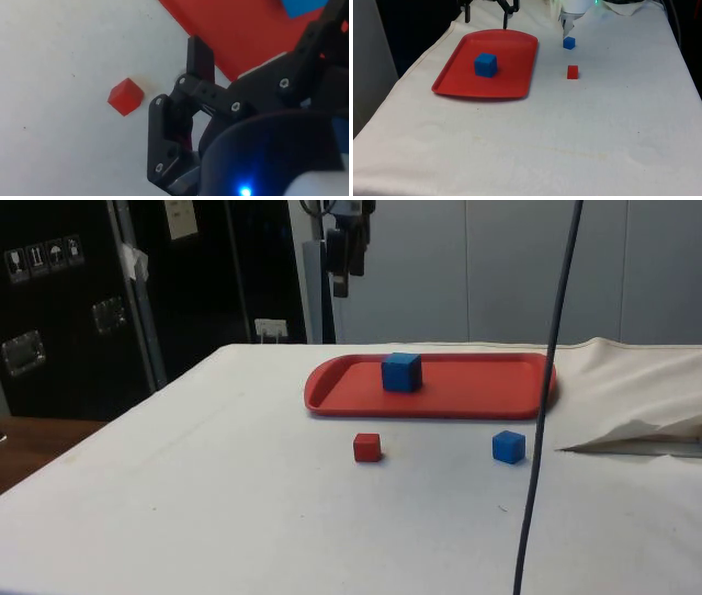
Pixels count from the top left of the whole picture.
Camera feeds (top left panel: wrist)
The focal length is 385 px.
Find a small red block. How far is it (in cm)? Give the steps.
Location: (125, 95)
Opposite edges: (114, 108), (137, 86)
Size in the image = √((137 - 114)² + (108 - 86)²) = 32 px
Physical size ≈ 3.9 cm
Depth = focal length × physical size / size in the image = 385 × 3.9 / 32 = 46.9 cm
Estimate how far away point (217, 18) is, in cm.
44.3
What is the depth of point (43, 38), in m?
0.456
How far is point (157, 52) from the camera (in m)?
0.468
